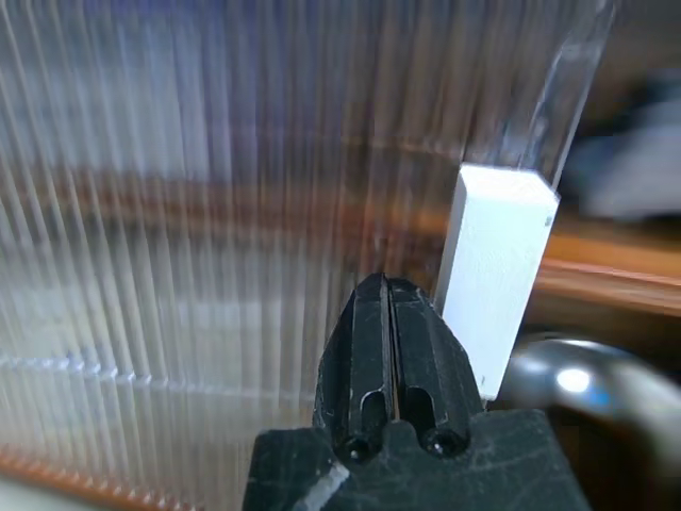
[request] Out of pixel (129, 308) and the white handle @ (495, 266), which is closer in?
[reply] the white handle @ (495, 266)
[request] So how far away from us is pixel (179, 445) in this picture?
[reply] ~208 mm
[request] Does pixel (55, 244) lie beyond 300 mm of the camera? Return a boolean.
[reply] false
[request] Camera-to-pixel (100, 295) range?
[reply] ~178 mm
